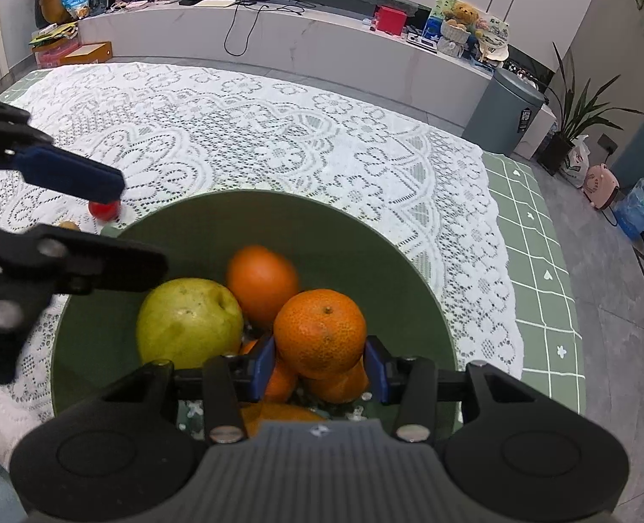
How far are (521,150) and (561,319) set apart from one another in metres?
1.45

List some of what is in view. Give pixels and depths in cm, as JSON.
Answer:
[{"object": "orange", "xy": [320, 332], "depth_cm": 13.3}, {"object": "green bowl", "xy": [415, 278], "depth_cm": 16.9}]

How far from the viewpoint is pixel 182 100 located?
37.3 cm

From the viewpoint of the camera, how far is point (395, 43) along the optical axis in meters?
1.14

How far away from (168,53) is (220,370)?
1883 millimetres

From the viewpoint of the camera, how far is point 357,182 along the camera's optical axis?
328mm

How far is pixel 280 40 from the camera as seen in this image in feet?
4.01

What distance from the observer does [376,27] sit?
117.8 cm

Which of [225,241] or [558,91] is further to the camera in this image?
[558,91]

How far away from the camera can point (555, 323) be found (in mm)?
273

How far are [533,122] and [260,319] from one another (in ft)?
5.35

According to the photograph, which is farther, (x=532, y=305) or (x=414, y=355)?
(x=532, y=305)

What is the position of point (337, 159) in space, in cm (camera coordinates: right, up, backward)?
(1.8, 11.4, -34.5)

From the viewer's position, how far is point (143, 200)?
0.868 ft

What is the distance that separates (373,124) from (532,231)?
10.27 inches

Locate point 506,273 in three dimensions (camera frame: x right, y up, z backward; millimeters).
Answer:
(196, -12, -298)

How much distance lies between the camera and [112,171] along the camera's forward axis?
11.9 centimetres

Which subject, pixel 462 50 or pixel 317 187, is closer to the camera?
pixel 317 187
